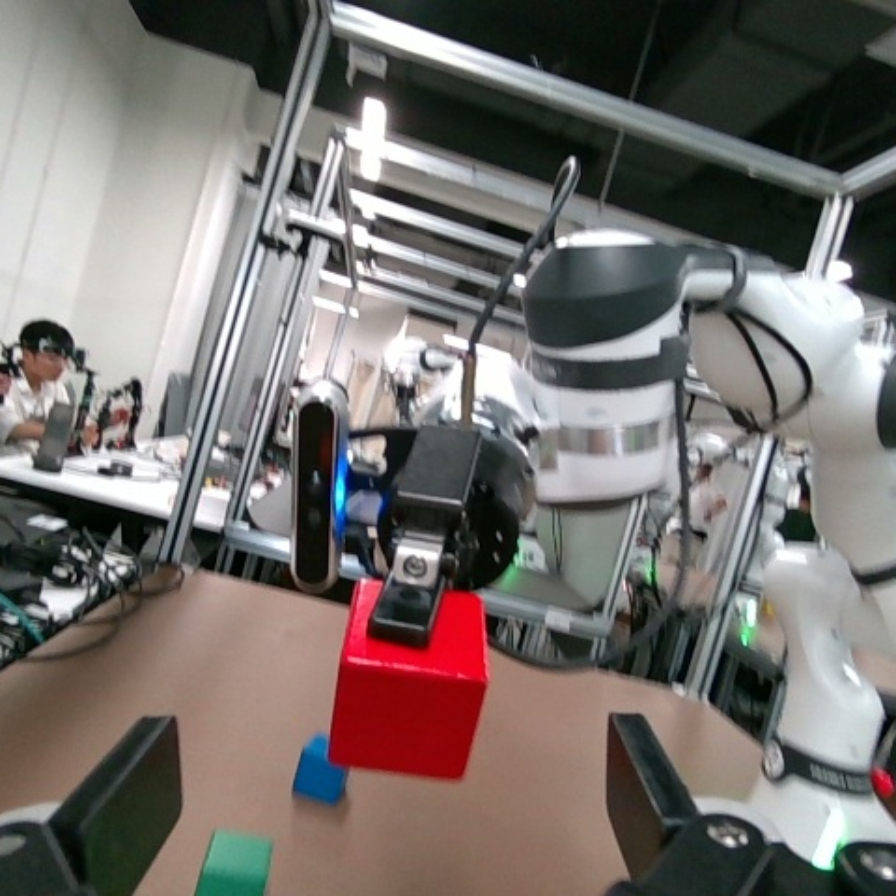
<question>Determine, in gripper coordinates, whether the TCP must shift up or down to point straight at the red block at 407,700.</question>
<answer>down</answer>
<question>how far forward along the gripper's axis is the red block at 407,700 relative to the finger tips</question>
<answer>around 15.7 cm</answer>
